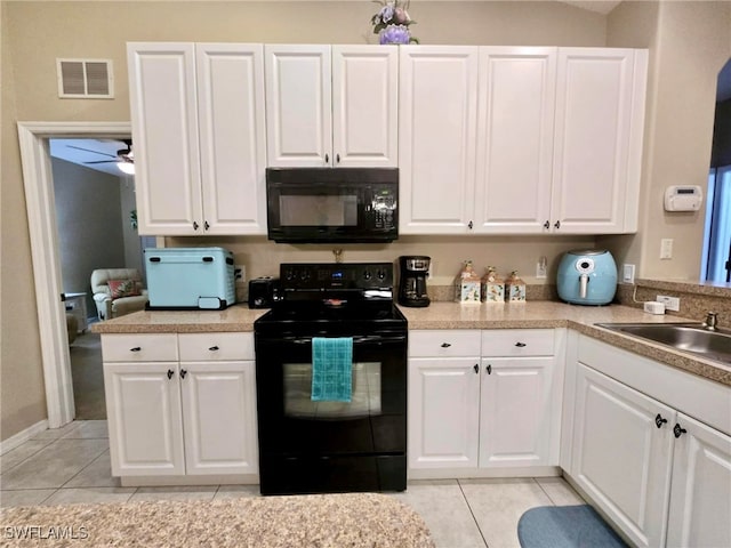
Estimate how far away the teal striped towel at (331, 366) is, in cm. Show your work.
Opposite edges: (332, 337), (331, 402)
True span ≈ 32.7 cm
Span in the image = √((332 − 331)² + (402 − 337)²) = 65 px
Focal length ≈ 340 px
Depth = focal length × true span / span in the image = 340 × 32.7 / 65 = 171.0 cm
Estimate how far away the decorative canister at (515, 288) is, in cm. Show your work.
Opposite edges: (515, 270), (515, 302)
True span ≈ 21.8 cm
Span in the image = 302 − 270 = 32 px
Depth = focal length × true span / span in the image = 340 × 21.8 / 32 = 231.6 cm
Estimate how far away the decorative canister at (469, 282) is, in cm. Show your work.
Opposite edges: (468, 260), (468, 303)
True span ≈ 29.1 cm
Span in the image = 303 − 260 = 43 px
Depth = focal length × true span / span in the image = 340 × 29.1 / 43 = 230.1 cm
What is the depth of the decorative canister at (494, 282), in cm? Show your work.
Opposite edges: (493, 266), (493, 302)
True span ≈ 24.6 cm
Span in the image = 302 − 266 = 36 px
Depth = focal length × true span / span in the image = 340 × 24.6 / 36 = 232.3 cm
